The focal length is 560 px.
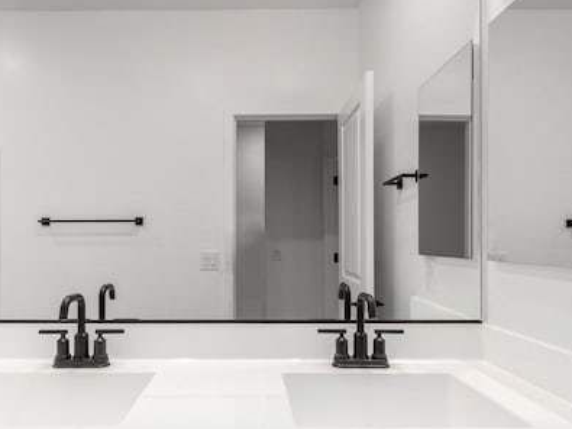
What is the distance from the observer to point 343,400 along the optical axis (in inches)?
50.4

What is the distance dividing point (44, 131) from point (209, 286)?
23.6 inches

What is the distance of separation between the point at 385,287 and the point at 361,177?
301mm

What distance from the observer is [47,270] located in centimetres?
144

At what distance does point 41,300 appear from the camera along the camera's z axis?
1.44 m

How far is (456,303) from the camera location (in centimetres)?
148

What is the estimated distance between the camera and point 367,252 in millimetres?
1509

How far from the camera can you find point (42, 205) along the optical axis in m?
1.44

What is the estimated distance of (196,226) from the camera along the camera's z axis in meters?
1.49

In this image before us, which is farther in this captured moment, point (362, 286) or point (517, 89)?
point (362, 286)

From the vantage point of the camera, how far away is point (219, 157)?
152cm

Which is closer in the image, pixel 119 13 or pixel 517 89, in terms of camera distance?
pixel 517 89

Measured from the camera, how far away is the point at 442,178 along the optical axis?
148cm

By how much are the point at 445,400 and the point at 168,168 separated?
0.89 m

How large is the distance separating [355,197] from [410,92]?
1.02 ft

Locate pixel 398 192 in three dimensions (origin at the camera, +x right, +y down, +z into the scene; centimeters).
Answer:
(29, -6, 151)

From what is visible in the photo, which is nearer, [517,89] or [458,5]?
[517,89]

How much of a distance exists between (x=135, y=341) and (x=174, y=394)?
1.22ft

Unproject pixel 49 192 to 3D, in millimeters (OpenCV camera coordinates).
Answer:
(-625, -59, 1449)

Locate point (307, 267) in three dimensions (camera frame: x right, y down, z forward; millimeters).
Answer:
(56, 143, 1512)

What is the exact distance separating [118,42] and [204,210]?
507 mm
